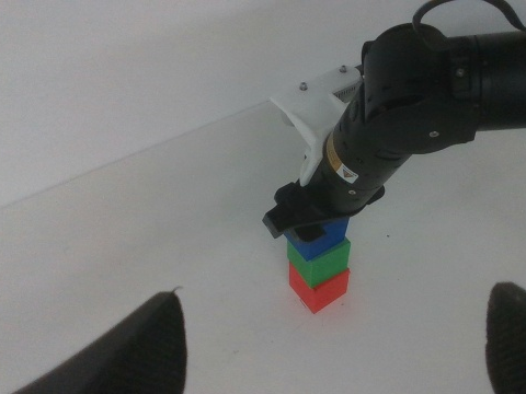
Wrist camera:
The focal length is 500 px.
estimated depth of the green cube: 52.6cm.
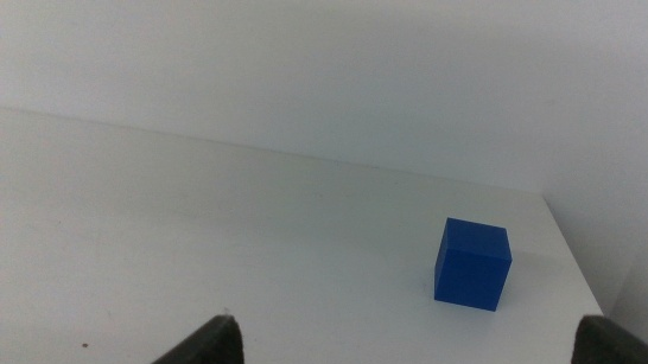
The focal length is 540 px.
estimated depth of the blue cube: 39.7cm.
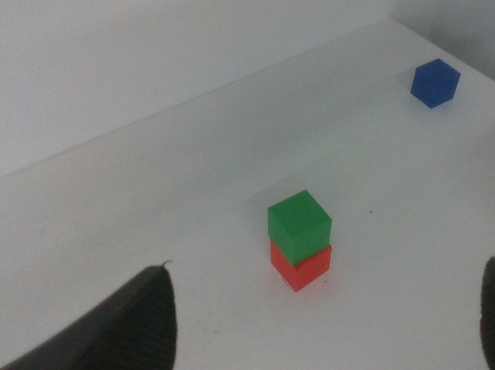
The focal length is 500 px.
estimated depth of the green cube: 51.9cm.
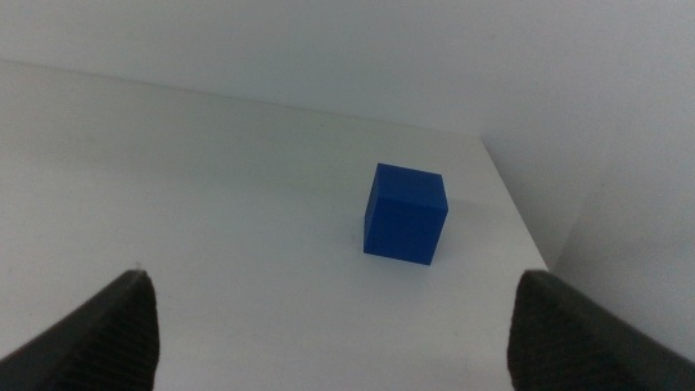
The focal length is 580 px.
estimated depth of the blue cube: 39.7cm.
